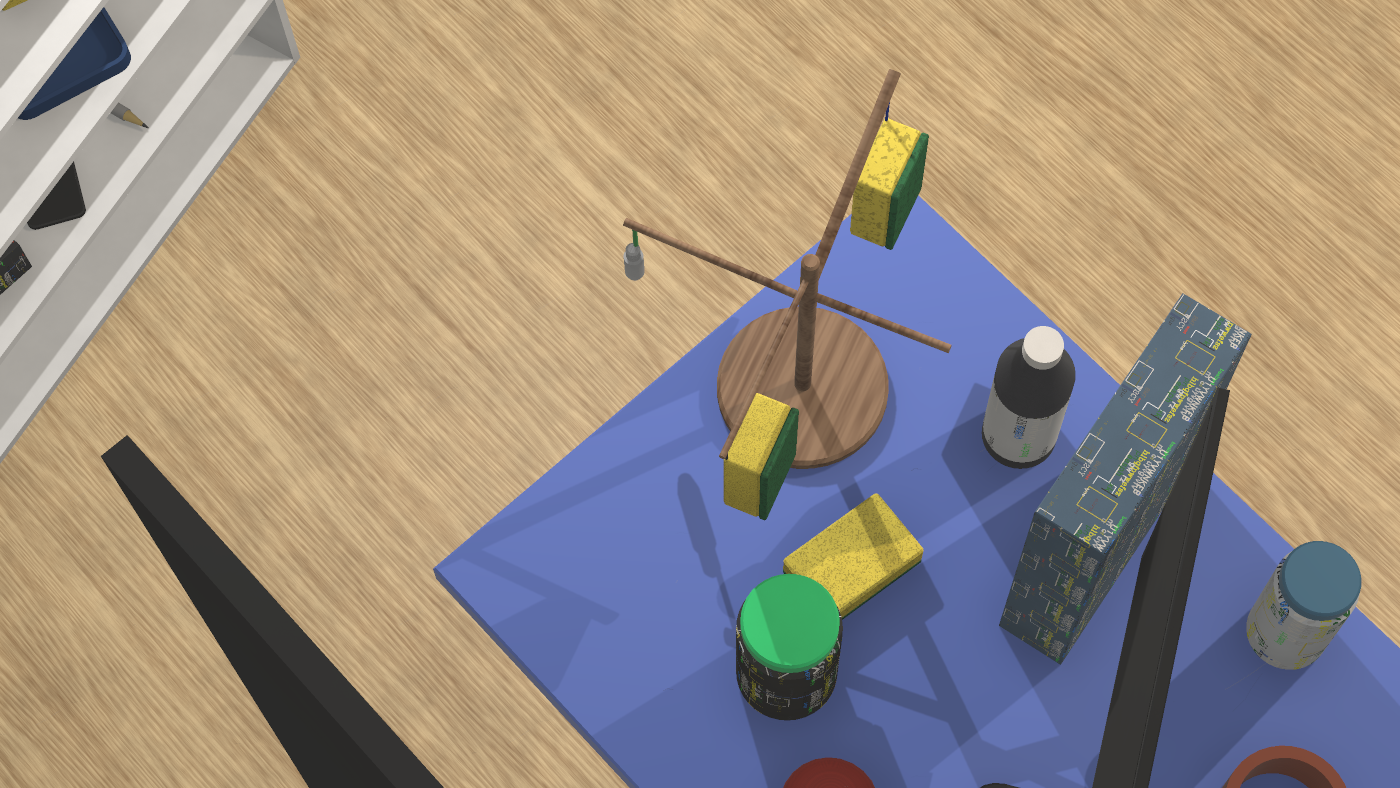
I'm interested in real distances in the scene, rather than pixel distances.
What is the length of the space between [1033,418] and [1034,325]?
0.169 metres

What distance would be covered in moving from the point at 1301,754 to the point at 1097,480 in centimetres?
31.4

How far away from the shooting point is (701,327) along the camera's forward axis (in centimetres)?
317.1

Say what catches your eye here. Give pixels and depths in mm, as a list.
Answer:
- sponge (889, 183): 1990 mm
- jar (788, 646): 1926 mm

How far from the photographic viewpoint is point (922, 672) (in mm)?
2063

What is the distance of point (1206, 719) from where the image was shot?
2.046 meters

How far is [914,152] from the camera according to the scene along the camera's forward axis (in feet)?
6.560

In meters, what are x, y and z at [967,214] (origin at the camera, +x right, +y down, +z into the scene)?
(0.327, -0.220, 3.224)

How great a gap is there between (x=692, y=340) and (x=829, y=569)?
1.123 m

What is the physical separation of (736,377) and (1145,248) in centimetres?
118.9

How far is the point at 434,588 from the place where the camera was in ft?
10.011

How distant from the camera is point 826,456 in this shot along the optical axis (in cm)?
211.7

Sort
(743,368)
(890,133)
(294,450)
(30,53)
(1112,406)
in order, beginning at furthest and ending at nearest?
1. (294,450)
2. (30,53)
3. (743,368)
4. (890,133)
5. (1112,406)

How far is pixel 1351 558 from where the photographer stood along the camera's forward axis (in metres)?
1.948

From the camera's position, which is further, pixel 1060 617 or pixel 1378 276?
pixel 1378 276

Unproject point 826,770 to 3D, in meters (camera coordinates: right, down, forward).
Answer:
(0.095, 0.281, 1.968)

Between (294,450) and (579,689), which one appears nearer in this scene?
(579,689)

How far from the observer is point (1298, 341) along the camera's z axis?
10.352ft
